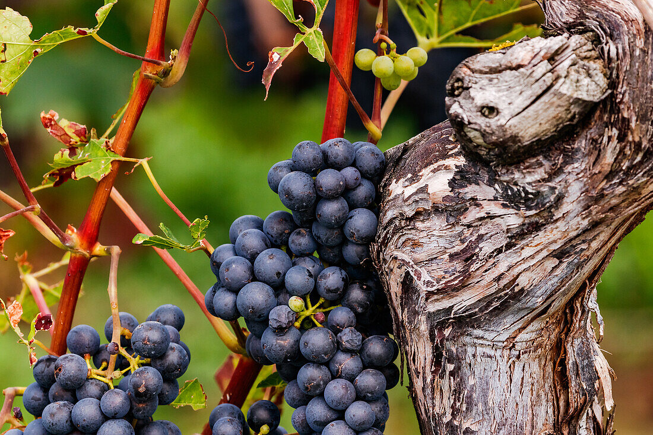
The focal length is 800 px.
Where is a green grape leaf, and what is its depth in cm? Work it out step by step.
Pixel: (82, 162)
Edges: (43, 175), (130, 159)
Apparent size = √((130 − 43)² + (175 − 159)²) = 88 px
Physical size ≈ 3.8 cm
Depth = focal length × physical size ÷ apparent size = 800 × 3.8 ÷ 88 = 34.5 cm
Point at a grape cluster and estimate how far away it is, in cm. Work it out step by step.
Pixel: (311, 294)
Edges: (308, 433), (314, 143)
Apparent size = √((314 − 308)² + (433 − 143)²) = 290 px
Physical size ≈ 12.0 cm
Depth = focal length × physical size ÷ apparent size = 800 × 12.0 ÷ 290 = 33.1 cm
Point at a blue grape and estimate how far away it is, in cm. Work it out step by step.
Pixel: (281, 345)
Edges: (263, 348), (298, 343)
Apparent size = √((298 − 263)² + (348 − 343)²) = 35 px
Physical size ≈ 1.4 cm
Depth = focal length × physical size ÷ apparent size = 800 × 1.4 ÷ 35 = 32.0 cm
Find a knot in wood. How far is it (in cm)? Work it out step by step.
Pixel: (524, 95)
Edges: (454, 126), (601, 60)
Apparent size = √((601 − 454)² + (126 − 60)²) = 161 px
Physical size ≈ 5.6 cm
Depth = focal length × physical size ÷ apparent size = 800 × 5.6 ÷ 161 = 27.8 cm
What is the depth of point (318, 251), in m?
0.34
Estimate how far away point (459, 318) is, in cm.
30.9
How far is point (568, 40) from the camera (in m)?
0.28
